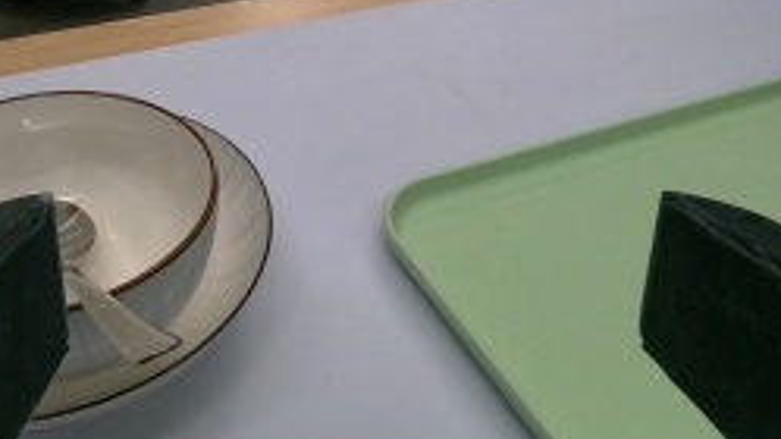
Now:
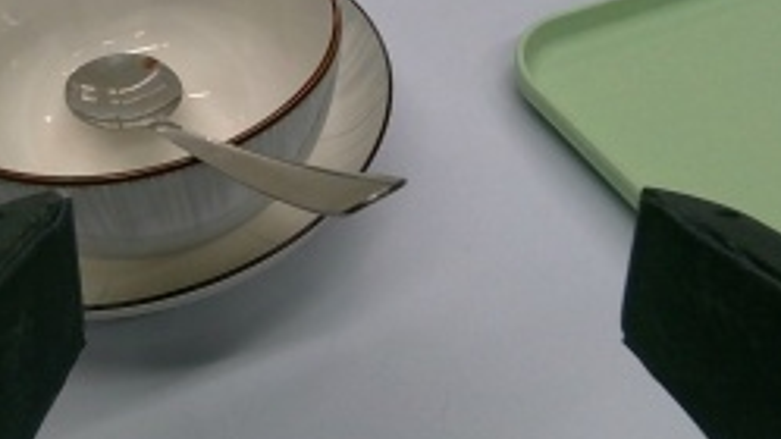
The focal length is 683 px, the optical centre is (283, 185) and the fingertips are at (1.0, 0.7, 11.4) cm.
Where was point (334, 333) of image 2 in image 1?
out of view
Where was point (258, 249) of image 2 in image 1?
[145, 373]
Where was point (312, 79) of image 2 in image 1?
[190, 235]
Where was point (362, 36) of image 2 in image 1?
[251, 196]
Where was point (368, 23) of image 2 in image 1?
[258, 183]
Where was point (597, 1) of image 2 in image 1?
[457, 168]
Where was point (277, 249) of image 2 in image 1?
[159, 374]
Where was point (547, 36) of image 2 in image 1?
[414, 194]
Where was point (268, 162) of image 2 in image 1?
[127, 314]
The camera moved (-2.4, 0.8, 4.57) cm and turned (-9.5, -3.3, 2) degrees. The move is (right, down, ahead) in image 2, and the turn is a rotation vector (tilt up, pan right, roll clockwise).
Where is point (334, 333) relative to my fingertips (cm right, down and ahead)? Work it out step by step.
Match in image 1: out of view, so can't triangulate
Depth by eye ≈ 19.5 cm
Right of the camera = (x - centre x) * depth / focal length = (334 - 283) * 19.5 / 683 = 1.5 cm
Down from the camera = (y - centre y) * depth / focal length = (333 - 185) * 19.5 / 683 = 4.2 cm
Offset = (right, down, depth) - fingertips = (1.5, 4.2, 19.5) - (1.0, 0.7, 11.4) = (0.5, 3.5, 8.1) cm
Would closing now pinch that exact spot? no
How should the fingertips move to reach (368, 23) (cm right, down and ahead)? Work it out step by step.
Match in image 1: (258, 183)
Lens distortion: small
Corrected for the turn = (258, 183) rotated by (9.5, 3.3, -2) degrees = (295, 69)
Disparity in x = 295 - 368 = -73 px
Pixels from centre = 295 - 283 = 12 px
Depth = (focal length * move right - pixels from centre * move ahead) / disparity = (683 * (-2.4) - 12 * 4.57) / (-73) = (-1639.2 - 54.84) / (-73) = -1694.04 / (-73) = 23.2 cm
Right of the camera = (x - centre x) * depth / focal length = (368 - 283) * 23.2 / 683 = 2.9 cm
Down from the camera = (y - centre y) * depth / focal length = (23 - 185) * 23.2 / 683 = -5.5 cm
Offset = (right, down, depth) - fingertips = (2.9, -5.5, 23.2) - (1.0, 0.7, 11.4) = (1.9, -6.2, 11.8) cm
Would closing now pinch that exact spot? no
